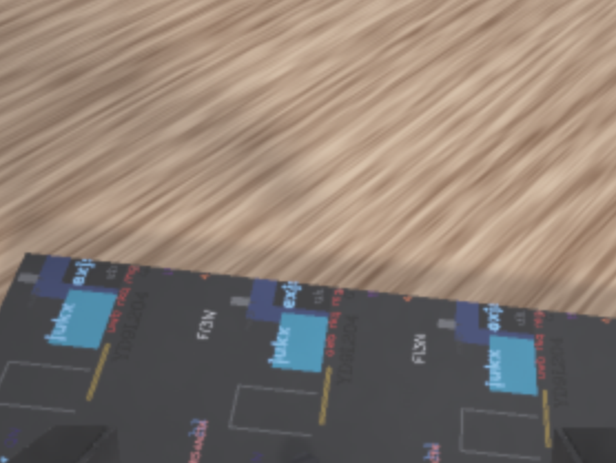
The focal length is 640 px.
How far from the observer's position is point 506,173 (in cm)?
21.8

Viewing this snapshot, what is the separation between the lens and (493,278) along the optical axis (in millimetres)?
191

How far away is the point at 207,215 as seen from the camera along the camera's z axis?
0.208m

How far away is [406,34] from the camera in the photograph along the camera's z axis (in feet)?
0.873

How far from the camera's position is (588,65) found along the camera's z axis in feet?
0.838

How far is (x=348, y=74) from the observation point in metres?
0.250

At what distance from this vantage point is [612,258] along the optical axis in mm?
196
